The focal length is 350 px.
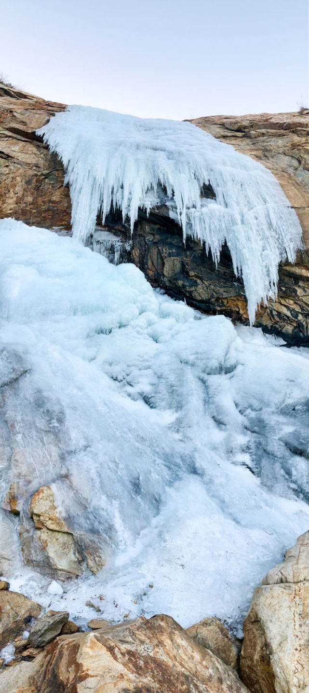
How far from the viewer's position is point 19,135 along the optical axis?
901 centimetres

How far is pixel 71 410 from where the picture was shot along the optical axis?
4.84m

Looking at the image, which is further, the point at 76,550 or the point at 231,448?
the point at 231,448

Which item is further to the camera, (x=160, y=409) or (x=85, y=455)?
(x=160, y=409)

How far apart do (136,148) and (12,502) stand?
27.0ft

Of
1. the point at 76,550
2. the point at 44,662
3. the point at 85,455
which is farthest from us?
the point at 85,455

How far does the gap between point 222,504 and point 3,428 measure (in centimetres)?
288

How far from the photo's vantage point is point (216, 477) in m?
4.79

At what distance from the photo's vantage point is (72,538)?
11.7 feet

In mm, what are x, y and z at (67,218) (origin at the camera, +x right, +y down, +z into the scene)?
(-2239, -3303, 9133)

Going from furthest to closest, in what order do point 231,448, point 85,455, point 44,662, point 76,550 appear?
point 231,448
point 85,455
point 76,550
point 44,662

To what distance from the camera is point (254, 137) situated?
29.4ft

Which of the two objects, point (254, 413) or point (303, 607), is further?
point (254, 413)

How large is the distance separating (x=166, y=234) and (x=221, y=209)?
142cm

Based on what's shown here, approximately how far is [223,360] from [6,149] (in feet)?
24.6

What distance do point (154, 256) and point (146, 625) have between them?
757 centimetres

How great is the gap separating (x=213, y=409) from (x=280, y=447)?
1128 millimetres

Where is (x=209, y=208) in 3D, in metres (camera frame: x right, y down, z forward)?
(1.23, -3.09, 7.91)

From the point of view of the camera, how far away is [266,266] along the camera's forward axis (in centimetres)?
785

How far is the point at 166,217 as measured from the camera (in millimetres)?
8180

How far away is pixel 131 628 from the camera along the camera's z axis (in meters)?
2.24

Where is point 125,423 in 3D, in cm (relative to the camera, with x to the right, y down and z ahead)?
(-41, 109, 500)

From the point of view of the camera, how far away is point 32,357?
215 inches
